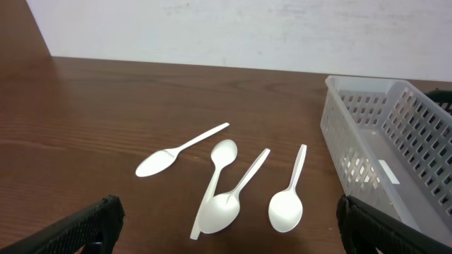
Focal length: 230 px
Tell me which is closer to the gripper: the container at (386, 127) or the white spoon at (220, 210). Return JSON. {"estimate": "white spoon"}
